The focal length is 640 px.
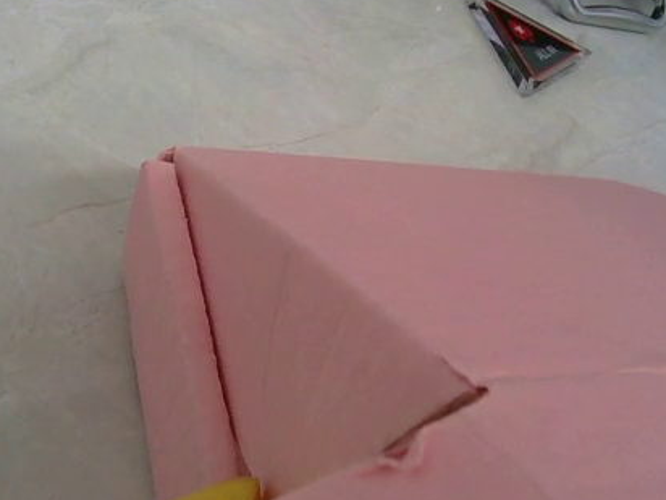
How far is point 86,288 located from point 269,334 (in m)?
0.076

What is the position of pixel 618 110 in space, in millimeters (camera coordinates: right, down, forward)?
(146, -71, 340)

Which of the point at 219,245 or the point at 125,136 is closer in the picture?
the point at 219,245

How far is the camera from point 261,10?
25.8cm

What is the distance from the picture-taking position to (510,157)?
0.270 m

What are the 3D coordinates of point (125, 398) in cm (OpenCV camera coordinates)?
(-4.8, 3.4, 14.2)

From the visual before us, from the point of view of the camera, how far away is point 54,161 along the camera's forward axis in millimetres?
172

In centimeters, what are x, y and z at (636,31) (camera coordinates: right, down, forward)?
(18.9, -13.7, 41.6)

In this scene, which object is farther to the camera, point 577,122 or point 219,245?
point 577,122

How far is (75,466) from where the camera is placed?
0.421 ft

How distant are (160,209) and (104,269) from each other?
37mm

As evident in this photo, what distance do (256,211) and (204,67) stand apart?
13.1 centimetres

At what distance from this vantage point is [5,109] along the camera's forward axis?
0.176 meters

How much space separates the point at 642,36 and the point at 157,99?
1.125ft

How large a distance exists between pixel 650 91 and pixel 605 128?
7.4 centimetres

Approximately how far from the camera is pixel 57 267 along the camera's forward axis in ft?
0.503

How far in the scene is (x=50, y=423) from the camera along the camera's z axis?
0.131 meters

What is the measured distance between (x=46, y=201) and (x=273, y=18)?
135mm

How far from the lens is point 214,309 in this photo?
11.6 centimetres

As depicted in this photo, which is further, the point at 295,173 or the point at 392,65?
the point at 392,65

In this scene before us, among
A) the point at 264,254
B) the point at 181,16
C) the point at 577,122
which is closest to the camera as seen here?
the point at 264,254

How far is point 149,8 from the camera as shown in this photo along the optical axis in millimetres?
229

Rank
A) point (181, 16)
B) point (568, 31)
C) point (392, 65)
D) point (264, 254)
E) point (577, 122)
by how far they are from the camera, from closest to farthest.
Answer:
point (264, 254), point (181, 16), point (392, 65), point (577, 122), point (568, 31)
